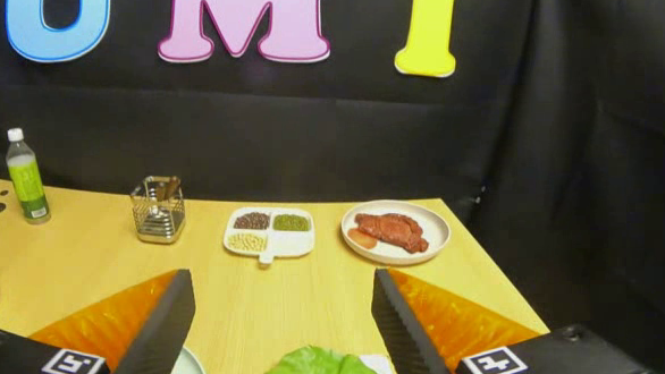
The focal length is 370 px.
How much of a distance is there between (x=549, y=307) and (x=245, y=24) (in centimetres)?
110.2

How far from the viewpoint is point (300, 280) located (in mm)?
567

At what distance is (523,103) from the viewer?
0.869m

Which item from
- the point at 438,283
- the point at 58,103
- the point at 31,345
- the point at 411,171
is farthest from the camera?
the point at 411,171

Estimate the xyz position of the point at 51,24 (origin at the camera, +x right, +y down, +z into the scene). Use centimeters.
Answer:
(-61.1, -38.3, 56.3)

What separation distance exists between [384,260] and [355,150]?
0.341 metres

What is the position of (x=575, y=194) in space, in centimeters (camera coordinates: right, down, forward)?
(60.7, 5.0, 78.8)

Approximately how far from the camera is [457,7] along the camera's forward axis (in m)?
0.740

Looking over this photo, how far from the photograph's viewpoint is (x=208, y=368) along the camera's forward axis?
14.96 inches

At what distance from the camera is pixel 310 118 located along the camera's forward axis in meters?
0.792

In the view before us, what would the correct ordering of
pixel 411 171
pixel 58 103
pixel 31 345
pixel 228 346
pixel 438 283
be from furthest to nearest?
pixel 411 171, pixel 58 103, pixel 438 283, pixel 228 346, pixel 31 345

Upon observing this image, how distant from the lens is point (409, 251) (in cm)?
63.3

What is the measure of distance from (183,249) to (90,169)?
37.8 cm

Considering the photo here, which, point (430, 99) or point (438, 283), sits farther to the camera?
point (430, 99)

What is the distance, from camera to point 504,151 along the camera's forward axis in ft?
3.111

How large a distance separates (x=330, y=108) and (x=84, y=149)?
1.910 ft

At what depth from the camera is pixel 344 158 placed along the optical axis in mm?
853

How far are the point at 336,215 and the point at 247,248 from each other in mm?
219

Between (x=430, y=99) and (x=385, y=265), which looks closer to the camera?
(x=385, y=265)

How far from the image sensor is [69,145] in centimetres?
70.8

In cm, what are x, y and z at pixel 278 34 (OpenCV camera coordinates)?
(-10.6, -35.3, 68.9)

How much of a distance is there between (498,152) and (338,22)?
0.596 meters

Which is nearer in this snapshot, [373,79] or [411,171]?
[373,79]
